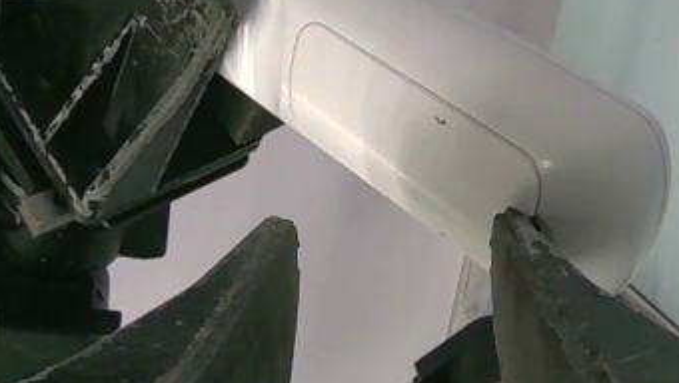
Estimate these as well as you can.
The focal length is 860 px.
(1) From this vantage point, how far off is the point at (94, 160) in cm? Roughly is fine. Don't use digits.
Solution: Twenty-three centimetres
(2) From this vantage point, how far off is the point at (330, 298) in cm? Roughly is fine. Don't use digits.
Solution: Seventy-eight centimetres
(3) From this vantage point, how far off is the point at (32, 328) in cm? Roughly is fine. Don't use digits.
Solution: Thirty-four centimetres
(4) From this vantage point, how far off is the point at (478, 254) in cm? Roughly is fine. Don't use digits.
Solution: Sixteen centimetres
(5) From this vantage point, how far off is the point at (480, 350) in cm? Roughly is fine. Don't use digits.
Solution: Forty-six centimetres
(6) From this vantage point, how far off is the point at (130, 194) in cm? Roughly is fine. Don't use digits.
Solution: Twenty-three centimetres
